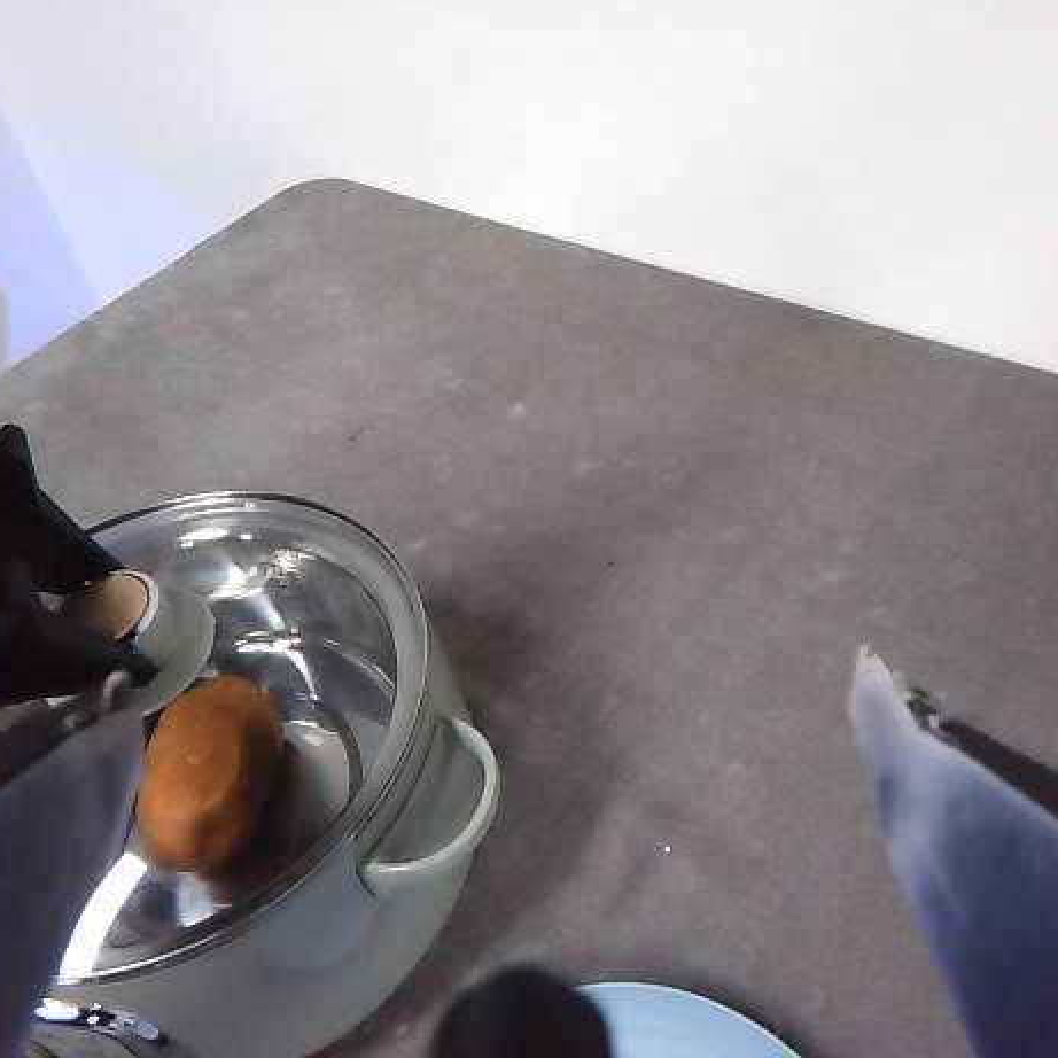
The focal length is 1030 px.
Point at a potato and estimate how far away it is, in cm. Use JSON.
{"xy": [212, 772], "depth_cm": 45.1}
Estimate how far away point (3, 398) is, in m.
0.845
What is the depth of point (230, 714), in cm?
47.1
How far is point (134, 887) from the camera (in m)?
0.499
